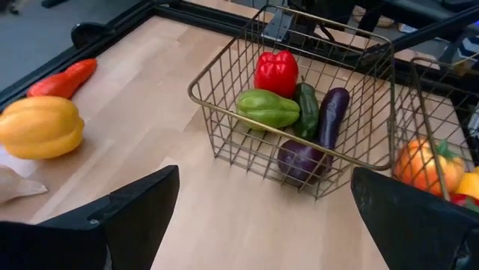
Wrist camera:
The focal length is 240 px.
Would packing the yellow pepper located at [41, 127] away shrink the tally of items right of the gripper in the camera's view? No.
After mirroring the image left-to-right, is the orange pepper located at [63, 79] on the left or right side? Right.
